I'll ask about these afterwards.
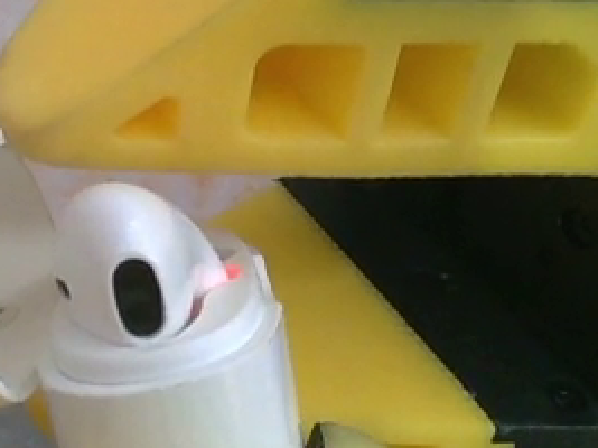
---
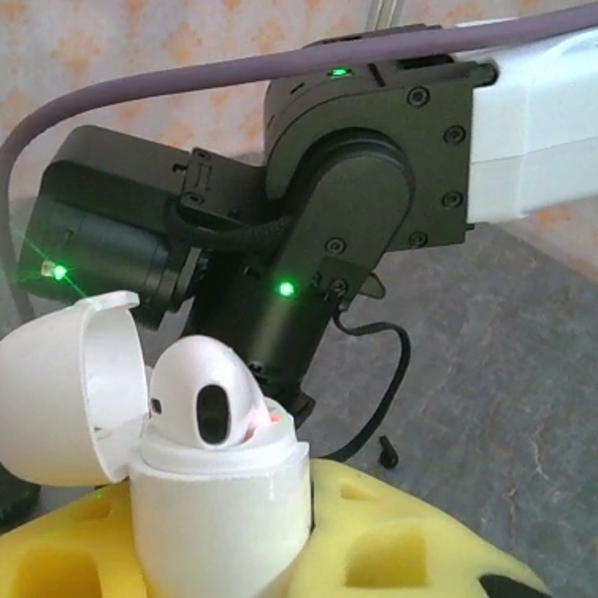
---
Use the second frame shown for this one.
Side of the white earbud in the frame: left.
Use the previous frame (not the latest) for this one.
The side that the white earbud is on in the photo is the left.
